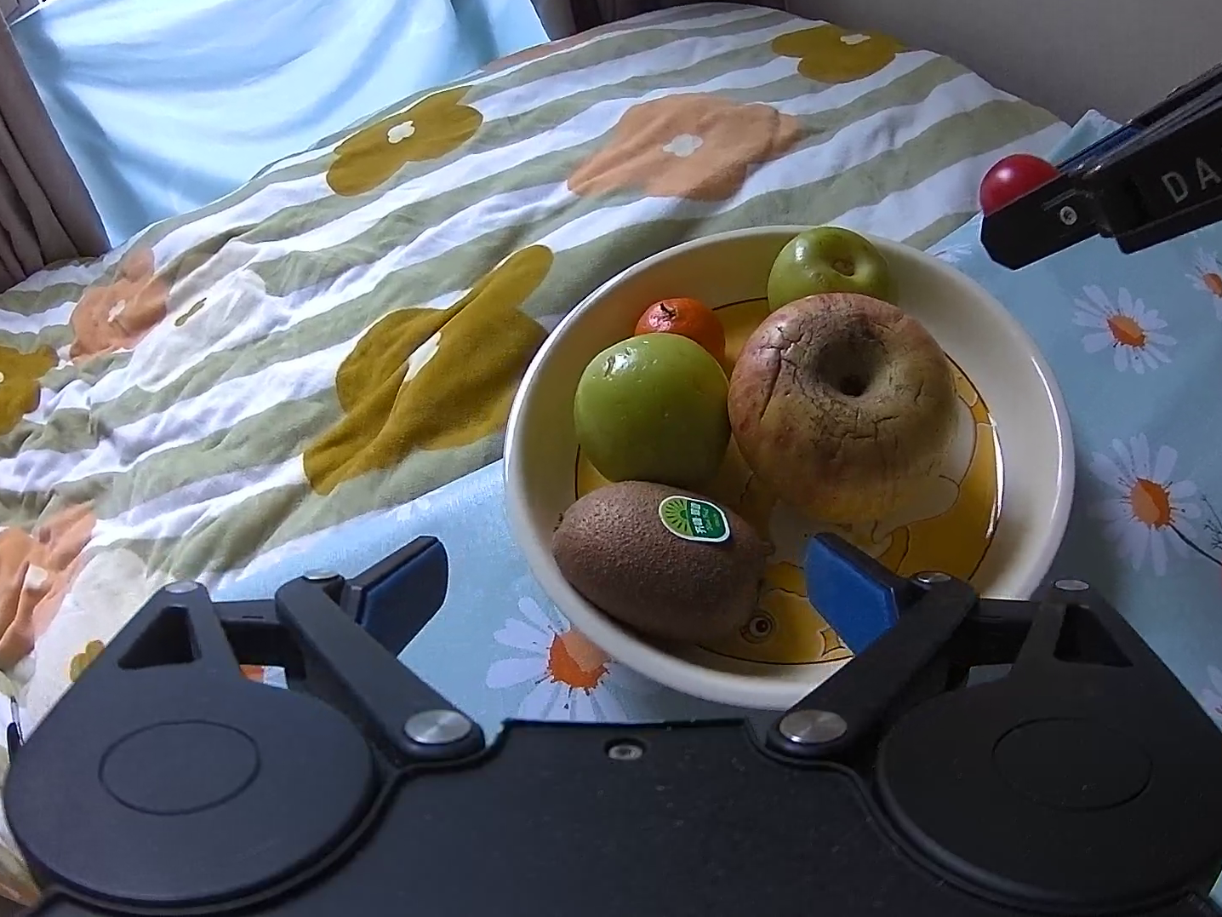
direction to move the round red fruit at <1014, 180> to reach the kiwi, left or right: left
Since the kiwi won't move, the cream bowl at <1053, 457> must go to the left in the image to meet it.
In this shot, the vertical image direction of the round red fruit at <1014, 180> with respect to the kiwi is up.
